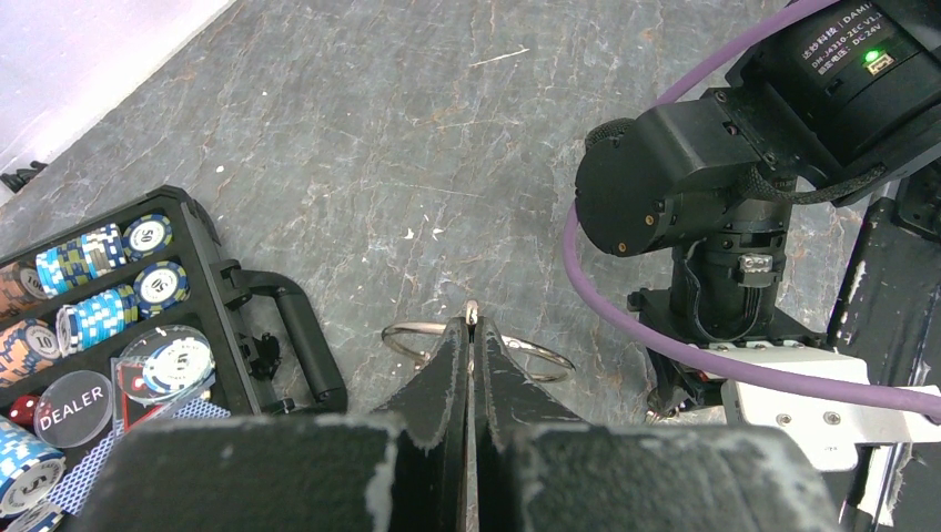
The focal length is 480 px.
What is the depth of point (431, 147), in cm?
47.2
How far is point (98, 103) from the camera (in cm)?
49.7
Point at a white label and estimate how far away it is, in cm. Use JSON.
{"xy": [148, 233], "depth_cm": 37.9}
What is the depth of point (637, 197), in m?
0.207
